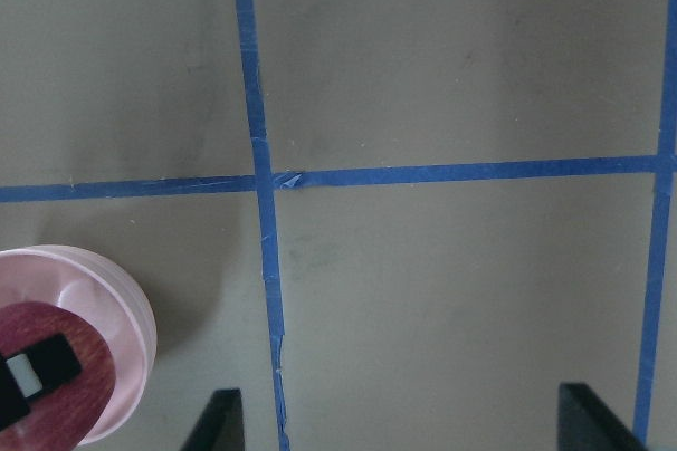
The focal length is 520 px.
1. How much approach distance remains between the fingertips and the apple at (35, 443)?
5.6cm
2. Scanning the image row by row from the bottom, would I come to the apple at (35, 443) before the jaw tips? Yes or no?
Yes
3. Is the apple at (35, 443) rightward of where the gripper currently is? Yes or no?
No
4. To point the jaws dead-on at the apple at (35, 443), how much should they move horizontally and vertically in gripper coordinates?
Left by 15.2cm, then down by 4.9cm
